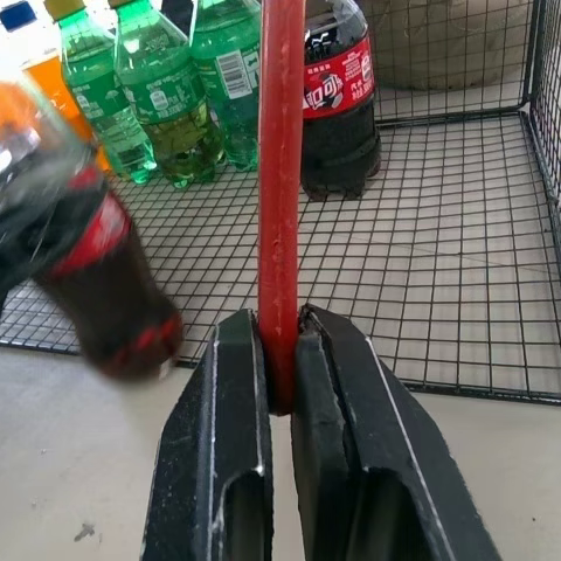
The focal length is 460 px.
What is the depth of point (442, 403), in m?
0.184
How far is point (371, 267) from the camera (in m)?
0.254
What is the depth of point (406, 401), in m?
0.066
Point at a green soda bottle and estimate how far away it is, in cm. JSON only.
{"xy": [157, 73], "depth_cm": 32.6}
